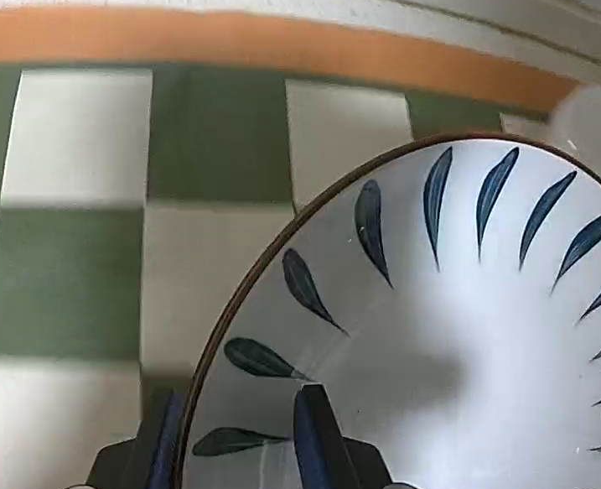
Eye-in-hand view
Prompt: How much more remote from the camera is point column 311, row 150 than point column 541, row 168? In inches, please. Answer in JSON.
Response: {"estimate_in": 4.8}

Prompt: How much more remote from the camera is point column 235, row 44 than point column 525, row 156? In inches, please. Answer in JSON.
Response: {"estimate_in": 5.2}

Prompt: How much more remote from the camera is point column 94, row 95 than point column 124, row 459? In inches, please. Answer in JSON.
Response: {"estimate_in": 6.4}

